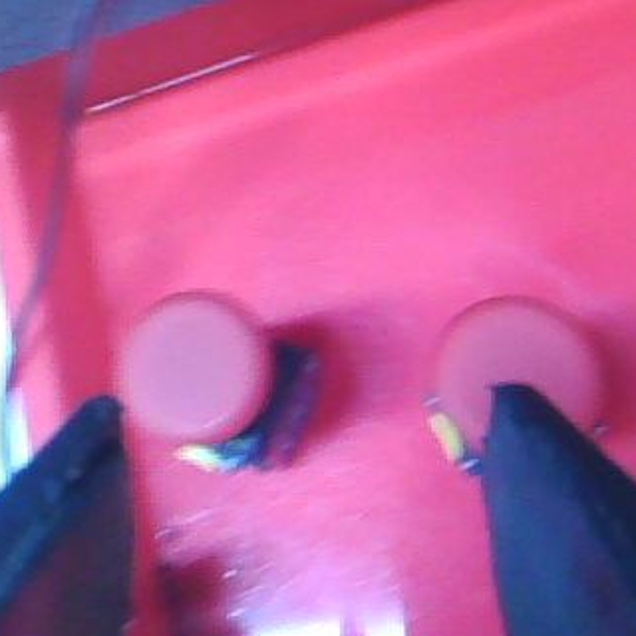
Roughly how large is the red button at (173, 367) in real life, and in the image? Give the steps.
True size: about 3.7 cm
Opposite edges: (120, 367), (271, 367)
Size in the image = 271 - 120 = 151 px
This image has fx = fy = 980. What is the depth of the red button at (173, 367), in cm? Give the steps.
Distance = focal length * true size / size in the image = 980 * 3.7 / 151 = 24.0 cm
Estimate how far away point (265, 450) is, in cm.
27.1
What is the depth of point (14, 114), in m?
0.321
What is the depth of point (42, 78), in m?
0.318
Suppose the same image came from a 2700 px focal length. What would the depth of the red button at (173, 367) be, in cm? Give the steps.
Distance = focal length * true size / size in the image = 2700 * 3.7 / 151 = 66.2 cm
